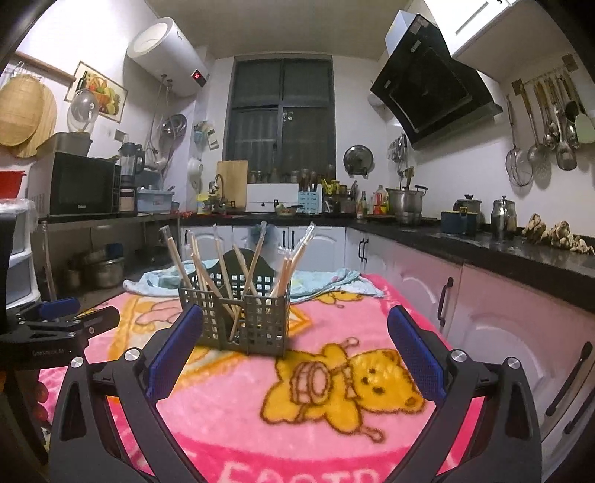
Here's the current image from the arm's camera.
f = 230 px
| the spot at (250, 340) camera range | 0.33 meters |
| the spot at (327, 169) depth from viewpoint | 2.15 meters |
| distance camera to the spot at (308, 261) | 1.64 meters |
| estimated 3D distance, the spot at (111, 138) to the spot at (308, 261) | 1.71 meters |
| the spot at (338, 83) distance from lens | 1.99 meters |
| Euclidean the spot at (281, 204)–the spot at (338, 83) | 1.51 meters |
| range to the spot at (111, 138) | 1.07 meters |
